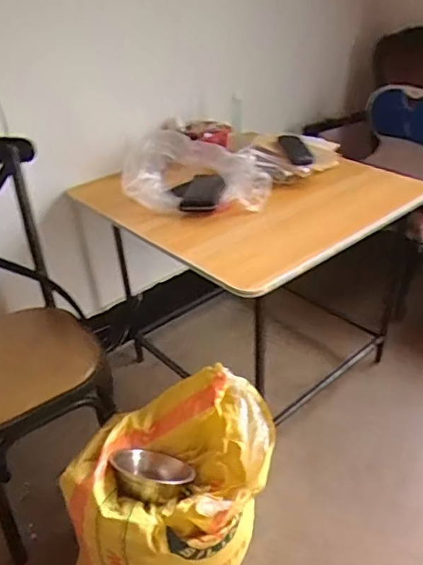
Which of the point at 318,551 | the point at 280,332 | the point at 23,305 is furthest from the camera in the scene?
the point at 280,332

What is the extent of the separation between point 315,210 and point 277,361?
20.49 inches

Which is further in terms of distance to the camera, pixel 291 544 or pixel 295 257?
pixel 295 257

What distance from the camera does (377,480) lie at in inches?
52.88

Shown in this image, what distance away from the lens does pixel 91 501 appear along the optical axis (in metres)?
0.95

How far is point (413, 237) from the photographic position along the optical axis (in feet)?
5.58

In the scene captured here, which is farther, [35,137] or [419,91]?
[35,137]

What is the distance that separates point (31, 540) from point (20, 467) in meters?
0.21

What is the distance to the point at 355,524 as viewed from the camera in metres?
1.24

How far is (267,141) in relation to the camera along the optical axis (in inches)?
59.70

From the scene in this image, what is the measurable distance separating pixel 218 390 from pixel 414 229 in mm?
967

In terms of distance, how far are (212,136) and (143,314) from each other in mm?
642

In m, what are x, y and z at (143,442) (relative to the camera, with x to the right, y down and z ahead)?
(-0.155, 0.361, 1.135)

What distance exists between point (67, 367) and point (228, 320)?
0.74 metres

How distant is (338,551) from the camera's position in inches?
46.73

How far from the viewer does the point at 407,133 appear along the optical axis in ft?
6.10

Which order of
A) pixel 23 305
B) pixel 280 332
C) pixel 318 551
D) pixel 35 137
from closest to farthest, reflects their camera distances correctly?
1. pixel 318 551
2. pixel 23 305
3. pixel 280 332
4. pixel 35 137

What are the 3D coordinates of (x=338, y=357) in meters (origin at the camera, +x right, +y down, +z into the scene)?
(0.455, 0.268, 1.788)

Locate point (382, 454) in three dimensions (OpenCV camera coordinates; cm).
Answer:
(49.1, 49.2, 140.5)

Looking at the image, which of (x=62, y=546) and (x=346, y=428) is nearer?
(x=62, y=546)

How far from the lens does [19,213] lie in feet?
4.26

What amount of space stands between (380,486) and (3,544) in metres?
0.97

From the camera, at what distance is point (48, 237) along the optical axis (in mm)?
1688
